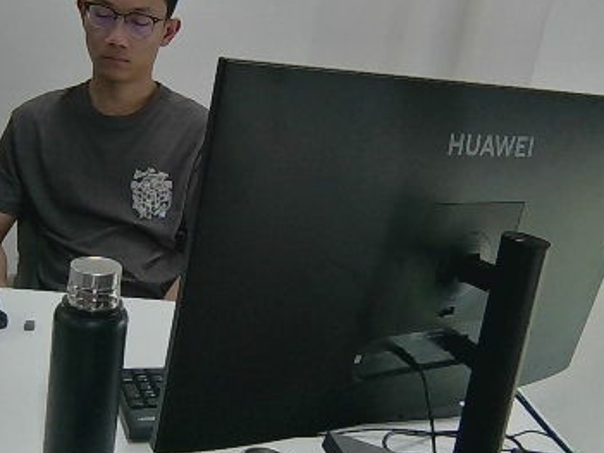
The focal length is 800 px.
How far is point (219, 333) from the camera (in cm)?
60.7
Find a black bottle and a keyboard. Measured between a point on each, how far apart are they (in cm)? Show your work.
Black bottle: pixel (90, 317), depth ≈ 73.8 cm
Keyboard: pixel (140, 386), depth ≈ 96.2 cm
Difference in the image plane ≈ 10.6 cm
Depth difference = 96.2 - 73.8 = 22.4 cm
Straight-line distance = sqrt(difference in the image plane^2 + depth difference^2) = sqrt(10.6^2 + 22.4^2) = 24.8 cm
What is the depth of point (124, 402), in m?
0.926
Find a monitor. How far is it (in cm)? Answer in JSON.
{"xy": [353, 185], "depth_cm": 61.0}
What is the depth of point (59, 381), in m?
0.754
